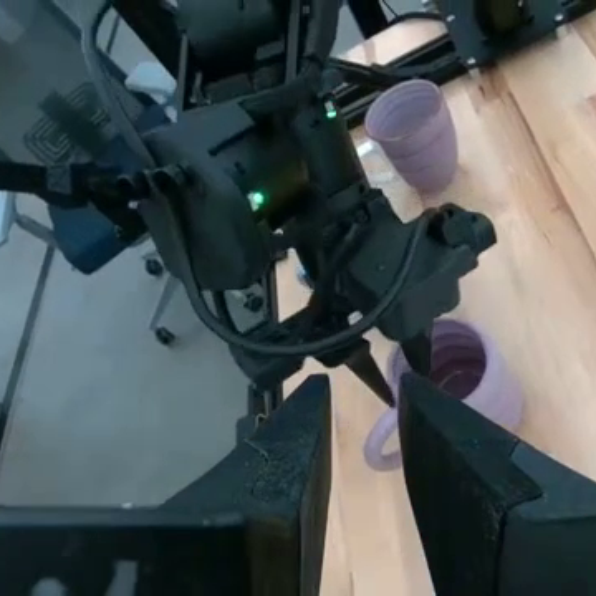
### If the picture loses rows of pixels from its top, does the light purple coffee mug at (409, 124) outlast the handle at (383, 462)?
no

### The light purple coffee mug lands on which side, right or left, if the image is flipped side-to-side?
left

